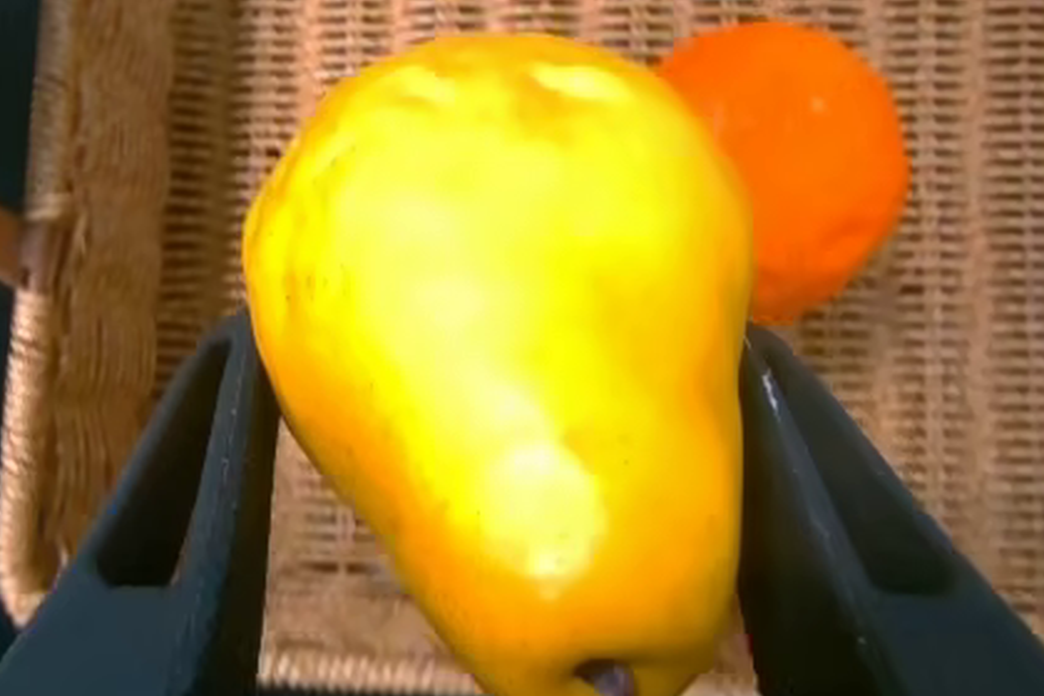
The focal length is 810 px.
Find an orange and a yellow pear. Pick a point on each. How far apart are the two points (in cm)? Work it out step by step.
Orange: pixel (791, 100), depth ≈ 17.4 cm
Yellow pear: pixel (498, 227), depth ≈ 9.0 cm
Gap in the image plane ≈ 8.3 cm
Depth gap = 17.4 - 9.0 = 8.4 cm
Straight-line distance = sqrt(gap in the image plane^2 + depth gap^2) = sqrt(8.3^2 + 8.4^2) = 11.8 cm
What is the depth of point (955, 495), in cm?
23.2
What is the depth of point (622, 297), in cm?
8.9
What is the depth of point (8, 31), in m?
0.267
